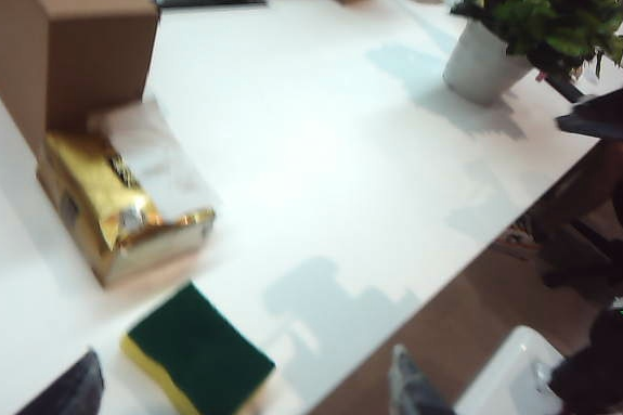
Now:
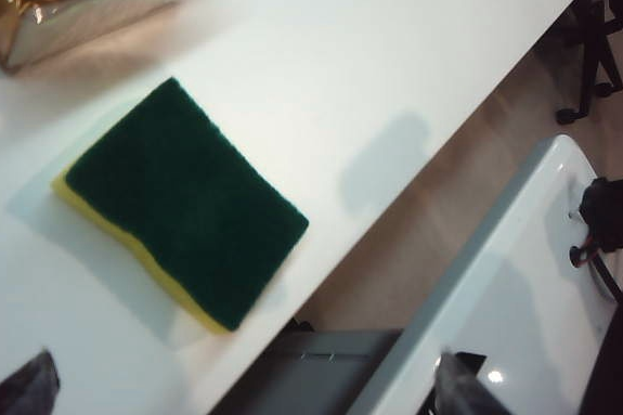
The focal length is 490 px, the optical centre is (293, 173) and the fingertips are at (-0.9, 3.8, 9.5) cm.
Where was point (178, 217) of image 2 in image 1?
[189, 358]
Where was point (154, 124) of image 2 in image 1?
[179, 306]
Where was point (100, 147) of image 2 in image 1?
[149, 319]
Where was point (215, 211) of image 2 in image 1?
[212, 356]
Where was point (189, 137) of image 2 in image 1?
[199, 314]
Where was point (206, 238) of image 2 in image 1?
[205, 371]
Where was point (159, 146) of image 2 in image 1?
[181, 319]
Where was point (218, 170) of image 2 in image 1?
[215, 334]
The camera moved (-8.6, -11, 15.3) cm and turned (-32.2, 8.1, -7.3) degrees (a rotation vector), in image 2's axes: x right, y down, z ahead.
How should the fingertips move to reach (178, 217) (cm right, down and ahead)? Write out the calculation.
Match in image 1: (189, 358)
Lens distortion: small
With the camera's turn undone = (189, 358) rotated by (32.2, -8.1, 7.3) degrees = (113, 56)
Shift in y = 56 - 217 = -161 px
Pixels from centre = 56 - 173 = -117 px
Depth = (focal length * move down - pixels from centre * move ahead) / shift = (490 * (-11) - (-117) * 15.3) / (-161) = (-5390 - (-1790.1)) / (-161) = -3599.9 / (-161) = 22.4 cm
Right of the camera = (x - centre x) * depth / focal length = (178 - 293) * 22.4 / 490 = -5.3 cm
Down from the camera = (y - centre y) * depth / focal length = (217 - 173) * 22.4 / 490 = 2.0 cm
From the fingertips = (right, down, depth) - fingertips = (-5.3, 2.0, 22.4) - (-0.9, 3.8, 9.5) = (-4.4, -1.8, 12.9) cm
Would closing now pinch that exact spot? no
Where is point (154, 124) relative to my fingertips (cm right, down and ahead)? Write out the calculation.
Match in image 1: (179, 306)
Lens distortion: small
With the camera's turn undone = (179, 306) rotated by (32.2, -8.1, 7.3) degrees = (100, 1)
Shift in y = 1 - 124 = -123 px
Pixels from centre = 1 - 173 = -172 px
Depth = (focal length * move down - pixels from centre * move ahead) / shift = (490 * (-11) - (-172) * 15.3) / (-123) = (-5390 - (-2631.6)) / (-123) = -2758.4 / (-123) = 22.4 cm
Right of the camera = (x - centre x) * depth / focal length = (154 - 293) * 22.4 / 490 = -6.4 cm
Down from the camera = (y - centre y) * depth / focal length = (124 - 173) * 22.4 / 490 = -2.2 cm
From the fingertips = (right, down, depth) - fingertips = (-6.4, -2.2, 22.4) - (-0.9, 3.8, 9.5) = (-5.5, -6.0, 12.9) cm
Would closing now pinch that exact spot? no
